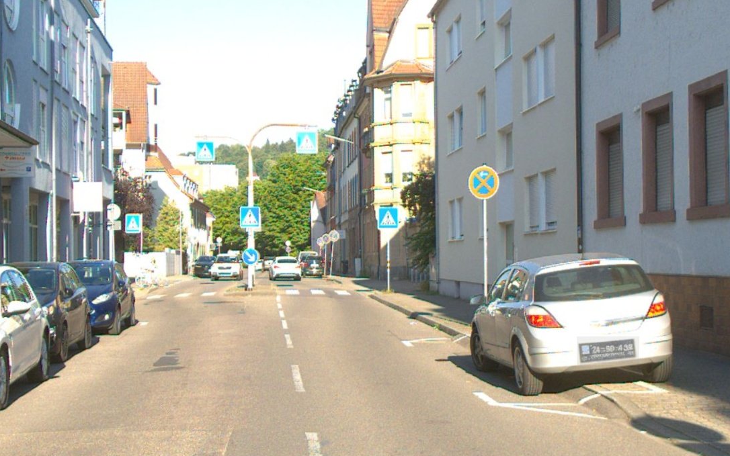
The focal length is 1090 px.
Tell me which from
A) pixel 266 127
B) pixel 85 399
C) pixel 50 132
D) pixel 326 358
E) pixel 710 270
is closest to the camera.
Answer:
pixel 85 399

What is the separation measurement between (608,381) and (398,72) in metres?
47.3

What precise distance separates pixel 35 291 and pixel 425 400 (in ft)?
18.2

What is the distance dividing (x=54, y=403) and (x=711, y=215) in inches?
350

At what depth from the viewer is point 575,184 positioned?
21.9 m

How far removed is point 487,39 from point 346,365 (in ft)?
54.6

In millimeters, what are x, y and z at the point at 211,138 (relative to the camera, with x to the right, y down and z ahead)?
(-6705, -3748, 47356)

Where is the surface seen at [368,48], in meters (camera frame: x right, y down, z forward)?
(0.20, -10.56, 67.24)

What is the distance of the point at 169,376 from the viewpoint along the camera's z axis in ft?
45.6

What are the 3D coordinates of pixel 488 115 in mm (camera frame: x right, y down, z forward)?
(3419, -2985, 30226)

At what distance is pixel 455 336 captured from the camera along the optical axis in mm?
21176

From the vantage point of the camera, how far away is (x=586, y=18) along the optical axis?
20776 mm

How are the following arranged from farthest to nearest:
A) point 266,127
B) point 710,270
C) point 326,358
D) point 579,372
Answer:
1. point 266,127
2. point 326,358
3. point 710,270
4. point 579,372

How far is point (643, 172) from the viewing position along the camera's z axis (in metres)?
17.6

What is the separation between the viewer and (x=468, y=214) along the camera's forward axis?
3344 centimetres

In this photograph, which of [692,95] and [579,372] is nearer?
[579,372]

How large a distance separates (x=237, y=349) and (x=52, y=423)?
767cm

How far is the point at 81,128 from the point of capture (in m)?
41.7

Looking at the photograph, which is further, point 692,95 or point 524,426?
point 692,95

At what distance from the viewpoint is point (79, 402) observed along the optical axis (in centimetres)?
1173

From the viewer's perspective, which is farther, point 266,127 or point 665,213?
point 266,127

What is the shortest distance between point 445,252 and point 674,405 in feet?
88.4

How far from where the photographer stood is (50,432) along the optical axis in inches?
383
